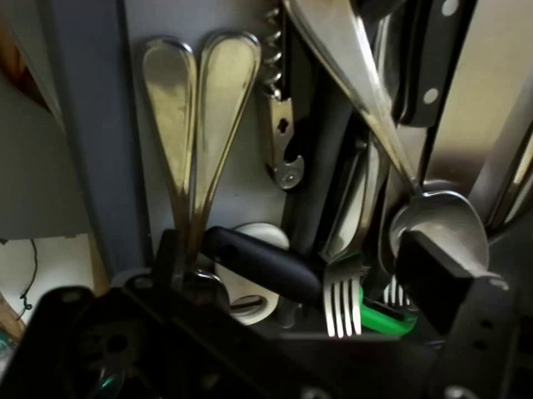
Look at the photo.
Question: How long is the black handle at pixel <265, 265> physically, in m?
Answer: Around 0.079 m.

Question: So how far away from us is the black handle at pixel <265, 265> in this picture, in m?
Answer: Around 0.234 m.

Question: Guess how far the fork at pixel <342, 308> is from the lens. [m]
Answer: Around 0.255 m.

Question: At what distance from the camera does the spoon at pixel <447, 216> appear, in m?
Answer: Around 0.229 m.

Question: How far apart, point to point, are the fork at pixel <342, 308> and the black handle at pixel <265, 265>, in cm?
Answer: Around 6.3 cm.

